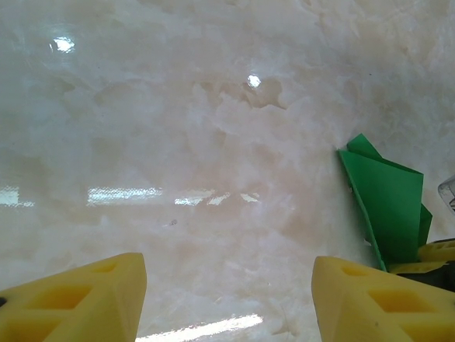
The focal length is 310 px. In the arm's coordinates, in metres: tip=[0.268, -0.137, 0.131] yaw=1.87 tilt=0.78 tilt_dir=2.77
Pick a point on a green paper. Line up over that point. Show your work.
Green paper: at (386, 186)
Where the gripper would land: (131, 230)
Error right in the image: about 0.209 m
Error up in the image: about 0.031 m
Image right, in the arm's axes = (cos(yaw), sin(yaw)) = (cos(1.87), sin(1.87)) = (-0.295, 0.956)
Image up, in the arm's axes = (-sin(yaw), cos(yaw)) = (-0.956, -0.295)
Move = error right * image right + error up * image up = 0.209 * (-0.295, 0.956) + 0.031 * (-0.956, -0.295) = (-0.091, 0.191) m
New position = tip + move = (0.268, -0.137) + (-0.091, 0.191) = (0.177, 0.054) m
Length of the move = sqrt((-0.091)^2 + 0.191^2) = 0.212 m
Lined up before moving (within 0.02 m)? 0.212 >= 0.02, so no
